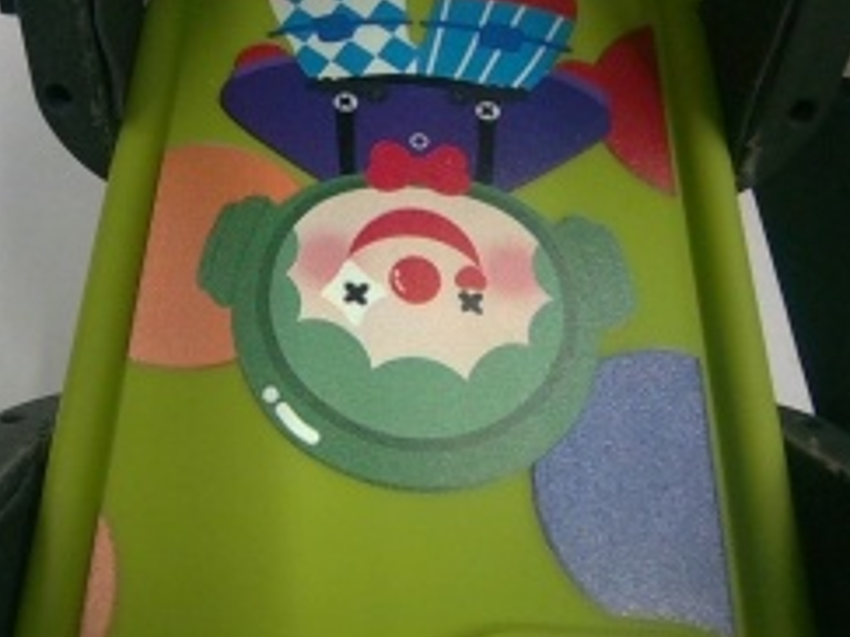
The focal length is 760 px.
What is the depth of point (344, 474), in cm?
7.3
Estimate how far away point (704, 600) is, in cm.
6.9
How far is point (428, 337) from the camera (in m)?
0.078
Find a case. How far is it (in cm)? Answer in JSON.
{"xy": [411, 491], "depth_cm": 7.2}
